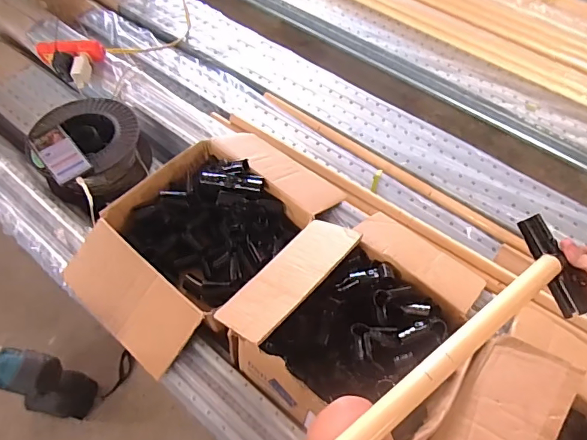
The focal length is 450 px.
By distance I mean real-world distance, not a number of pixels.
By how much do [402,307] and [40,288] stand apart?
32.68 inches

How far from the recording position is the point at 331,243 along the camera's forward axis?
2.592 ft

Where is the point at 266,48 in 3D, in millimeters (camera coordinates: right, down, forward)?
(-79, -517, 1383)

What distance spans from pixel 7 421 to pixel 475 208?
3.510 ft

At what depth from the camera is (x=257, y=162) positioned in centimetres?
97.5

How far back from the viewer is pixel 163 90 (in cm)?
119.2

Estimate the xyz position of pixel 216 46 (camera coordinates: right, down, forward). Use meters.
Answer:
(-0.232, -0.525, 1.397)

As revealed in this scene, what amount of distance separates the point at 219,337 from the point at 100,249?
0.936ft

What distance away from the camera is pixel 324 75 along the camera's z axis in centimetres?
130.4

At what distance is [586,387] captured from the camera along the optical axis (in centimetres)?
74.4

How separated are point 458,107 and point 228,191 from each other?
75.7 cm

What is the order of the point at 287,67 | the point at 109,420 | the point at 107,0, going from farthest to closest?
the point at 107,0, the point at 287,67, the point at 109,420

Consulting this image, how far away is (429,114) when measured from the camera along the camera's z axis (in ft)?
4.40

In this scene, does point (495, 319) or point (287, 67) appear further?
point (287, 67)

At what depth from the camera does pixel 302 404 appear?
0.70 meters

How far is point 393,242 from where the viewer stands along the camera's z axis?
33.92 inches

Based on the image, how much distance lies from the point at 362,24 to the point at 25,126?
1003 millimetres

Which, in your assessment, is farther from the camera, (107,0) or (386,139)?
(107,0)

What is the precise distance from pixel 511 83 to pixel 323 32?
0.61 metres

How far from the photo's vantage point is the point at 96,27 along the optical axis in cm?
145.7

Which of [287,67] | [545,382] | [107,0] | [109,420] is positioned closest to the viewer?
[545,382]

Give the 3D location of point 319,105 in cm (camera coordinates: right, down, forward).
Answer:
(7.3, -31.1, 123.8)

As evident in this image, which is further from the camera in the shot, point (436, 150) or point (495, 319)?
point (436, 150)
